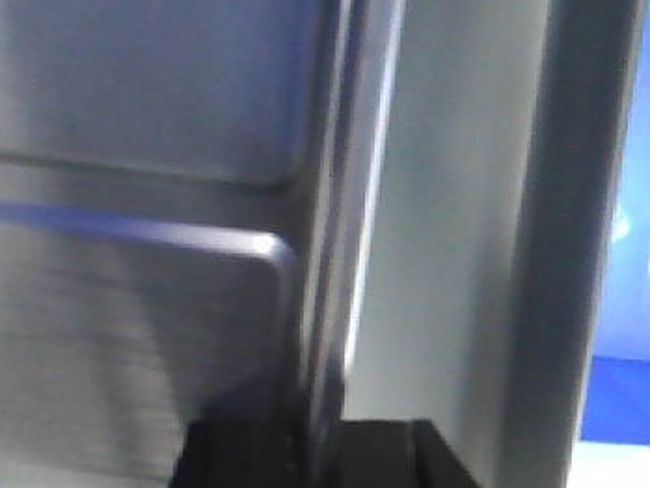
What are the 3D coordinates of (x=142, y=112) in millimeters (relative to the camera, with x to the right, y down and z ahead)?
(-23, -16, 113)

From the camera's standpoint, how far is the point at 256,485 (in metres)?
0.095

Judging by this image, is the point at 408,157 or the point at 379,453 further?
the point at 408,157

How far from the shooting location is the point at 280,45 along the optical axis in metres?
0.109

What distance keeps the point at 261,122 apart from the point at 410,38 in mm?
25

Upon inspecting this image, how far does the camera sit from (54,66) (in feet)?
0.368

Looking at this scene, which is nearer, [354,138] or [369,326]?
[354,138]

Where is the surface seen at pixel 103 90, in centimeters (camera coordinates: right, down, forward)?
(-2.7, -1.9, 11.3)

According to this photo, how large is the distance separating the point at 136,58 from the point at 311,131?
0.023m

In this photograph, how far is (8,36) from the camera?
11.1 centimetres

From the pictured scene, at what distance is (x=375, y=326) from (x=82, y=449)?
0.148ft

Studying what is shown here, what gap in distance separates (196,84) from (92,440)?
0.050 metres

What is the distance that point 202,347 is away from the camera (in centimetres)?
11.8

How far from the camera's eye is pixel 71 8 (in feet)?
0.360

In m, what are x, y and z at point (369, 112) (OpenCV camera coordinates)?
(0.005, -0.015, 0.103)

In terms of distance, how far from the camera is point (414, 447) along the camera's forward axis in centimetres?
10.2

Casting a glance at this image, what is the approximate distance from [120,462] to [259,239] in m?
0.038

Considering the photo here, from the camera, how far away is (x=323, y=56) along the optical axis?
109 mm

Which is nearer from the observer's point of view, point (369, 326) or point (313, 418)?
point (313, 418)

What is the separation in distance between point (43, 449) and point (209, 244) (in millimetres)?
39

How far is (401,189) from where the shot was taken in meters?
0.130
